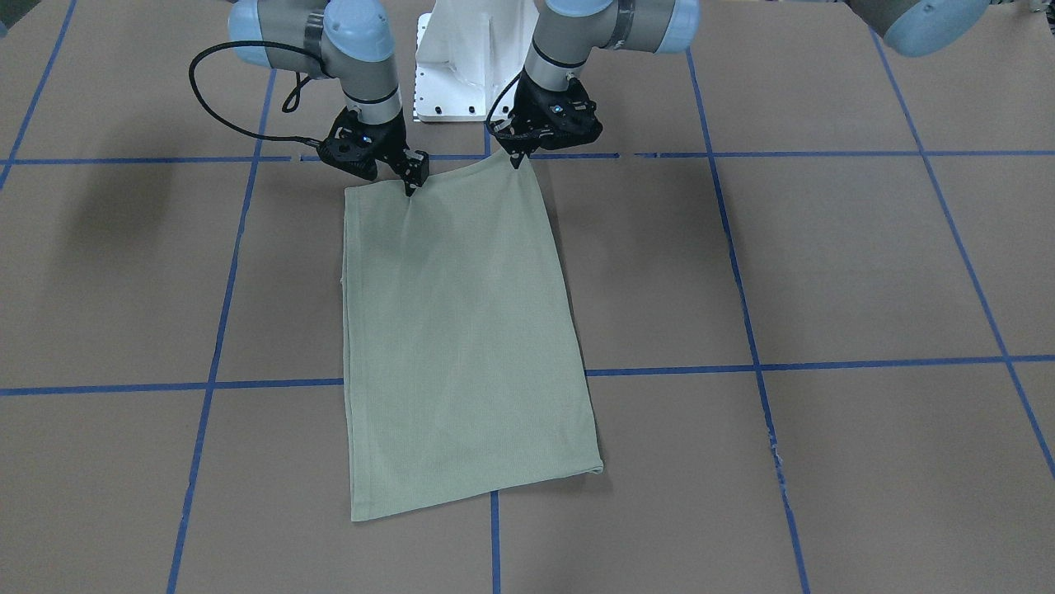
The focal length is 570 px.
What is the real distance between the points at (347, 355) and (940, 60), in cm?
127.1
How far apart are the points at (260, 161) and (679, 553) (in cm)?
90.0
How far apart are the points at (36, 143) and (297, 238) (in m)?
0.492
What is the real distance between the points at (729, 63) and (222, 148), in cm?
95.4
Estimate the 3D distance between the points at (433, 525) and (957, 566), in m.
0.694
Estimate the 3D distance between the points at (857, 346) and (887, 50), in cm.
67.3
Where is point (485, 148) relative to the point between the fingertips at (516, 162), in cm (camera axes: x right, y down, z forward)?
-5.6, -4.9, 9.2
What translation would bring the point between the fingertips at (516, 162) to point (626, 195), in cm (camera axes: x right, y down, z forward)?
18.9, 4.0, 6.3
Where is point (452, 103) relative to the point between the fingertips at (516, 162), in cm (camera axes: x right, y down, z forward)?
-11.7, -13.5, 11.2
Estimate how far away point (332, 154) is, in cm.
77.6
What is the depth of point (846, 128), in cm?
106.8
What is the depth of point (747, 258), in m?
0.940
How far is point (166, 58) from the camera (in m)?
1.065
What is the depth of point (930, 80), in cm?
112.5
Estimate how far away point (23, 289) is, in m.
0.852
